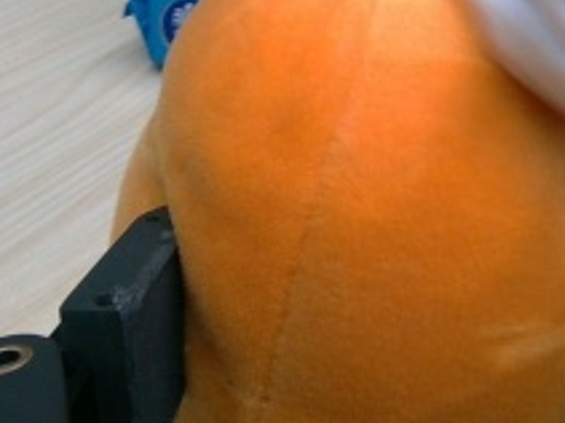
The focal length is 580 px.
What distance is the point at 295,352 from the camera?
0.070 m

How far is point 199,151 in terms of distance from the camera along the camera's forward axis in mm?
78

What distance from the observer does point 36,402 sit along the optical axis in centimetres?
5.9

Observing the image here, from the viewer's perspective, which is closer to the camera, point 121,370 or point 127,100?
point 121,370

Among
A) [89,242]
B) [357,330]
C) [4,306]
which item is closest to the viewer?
[357,330]

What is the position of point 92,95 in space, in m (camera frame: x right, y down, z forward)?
(-0.098, -0.061, 0.310)

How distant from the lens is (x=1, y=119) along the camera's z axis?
0.295m

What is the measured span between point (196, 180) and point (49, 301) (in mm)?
154

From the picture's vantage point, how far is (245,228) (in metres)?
0.074

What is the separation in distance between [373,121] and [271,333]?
2.8 cm

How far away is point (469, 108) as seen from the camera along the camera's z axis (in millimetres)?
68

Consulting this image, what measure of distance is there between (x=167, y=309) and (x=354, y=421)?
28 mm

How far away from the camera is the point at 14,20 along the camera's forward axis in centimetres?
37.4

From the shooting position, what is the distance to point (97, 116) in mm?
295

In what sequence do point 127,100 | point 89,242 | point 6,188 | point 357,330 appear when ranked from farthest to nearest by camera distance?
1. point 127,100
2. point 6,188
3. point 89,242
4. point 357,330

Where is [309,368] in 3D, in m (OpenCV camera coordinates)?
(0.003, 0.019, 0.070)

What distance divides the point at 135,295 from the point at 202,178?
0.70 inches

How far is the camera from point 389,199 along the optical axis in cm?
6.8

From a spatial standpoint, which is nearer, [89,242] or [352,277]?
[352,277]

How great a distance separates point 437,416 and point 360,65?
4.3cm

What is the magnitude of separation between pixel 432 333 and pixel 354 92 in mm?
30

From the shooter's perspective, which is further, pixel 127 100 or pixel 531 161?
pixel 127 100

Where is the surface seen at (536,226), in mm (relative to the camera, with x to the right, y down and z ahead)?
(32, 2, 70)
